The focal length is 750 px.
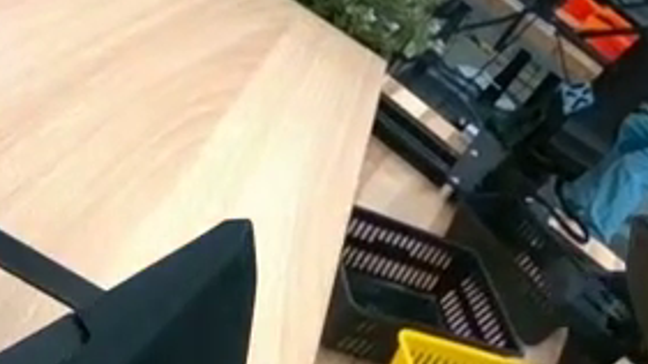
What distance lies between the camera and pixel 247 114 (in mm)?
384

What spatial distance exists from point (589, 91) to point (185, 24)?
0.461 meters

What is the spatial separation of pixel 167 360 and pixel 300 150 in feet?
1.015

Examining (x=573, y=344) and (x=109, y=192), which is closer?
(x=109, y=192)

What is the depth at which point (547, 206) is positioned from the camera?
2.782ft

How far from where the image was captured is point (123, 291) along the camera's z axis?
8.3cm

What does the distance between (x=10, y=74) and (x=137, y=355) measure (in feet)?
0.853

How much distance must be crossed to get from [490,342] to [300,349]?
335 millimetres

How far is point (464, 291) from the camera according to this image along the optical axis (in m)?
0.624

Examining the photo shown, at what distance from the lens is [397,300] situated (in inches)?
23.84

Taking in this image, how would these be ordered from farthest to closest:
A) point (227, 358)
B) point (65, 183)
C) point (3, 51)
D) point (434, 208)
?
point (434, 208)
point (3, 51)
point (65, 183)
point (227, 358)

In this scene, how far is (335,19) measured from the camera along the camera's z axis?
0.618 meters

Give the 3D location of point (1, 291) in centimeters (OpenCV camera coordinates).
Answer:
(-9.2, 3.1, 22.4)

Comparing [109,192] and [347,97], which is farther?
[347,97]

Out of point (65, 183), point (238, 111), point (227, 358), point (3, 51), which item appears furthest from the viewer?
point (238, 111)

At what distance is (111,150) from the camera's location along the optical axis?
0.985 feet

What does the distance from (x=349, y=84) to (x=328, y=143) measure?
0.092 metres

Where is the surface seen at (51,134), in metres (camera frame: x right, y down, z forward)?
(-0.102, -0.018, 0.287)

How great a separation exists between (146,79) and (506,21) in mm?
1925

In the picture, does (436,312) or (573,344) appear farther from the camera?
(436,312)

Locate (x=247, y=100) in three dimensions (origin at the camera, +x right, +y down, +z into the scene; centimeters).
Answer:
(-3.9, -4.4, 39.5)

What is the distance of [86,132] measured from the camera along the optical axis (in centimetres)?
30.0

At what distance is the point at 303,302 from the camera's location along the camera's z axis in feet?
0.960
